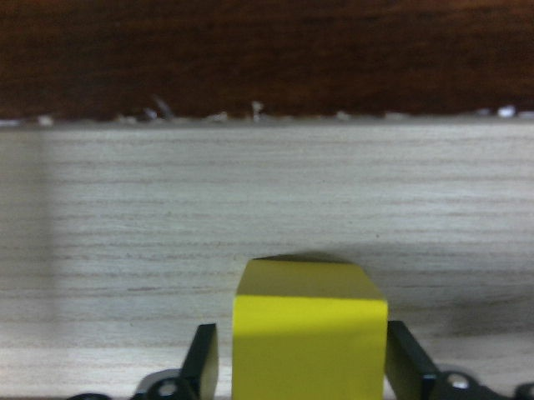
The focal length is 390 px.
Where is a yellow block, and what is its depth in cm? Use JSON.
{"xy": [310, 320], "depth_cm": 12.1}
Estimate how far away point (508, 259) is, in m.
0.171
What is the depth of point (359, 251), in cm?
17.3
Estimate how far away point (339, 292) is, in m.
0.128
